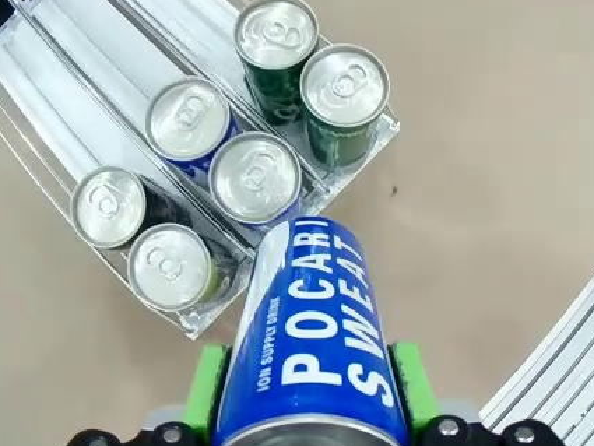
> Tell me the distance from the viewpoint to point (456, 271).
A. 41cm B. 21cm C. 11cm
A. 41cm
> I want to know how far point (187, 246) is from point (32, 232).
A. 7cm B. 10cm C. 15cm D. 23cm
D. 23cm
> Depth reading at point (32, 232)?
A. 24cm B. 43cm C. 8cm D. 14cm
B. 43cm
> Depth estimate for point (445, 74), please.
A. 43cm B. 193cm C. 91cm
A. 43cm
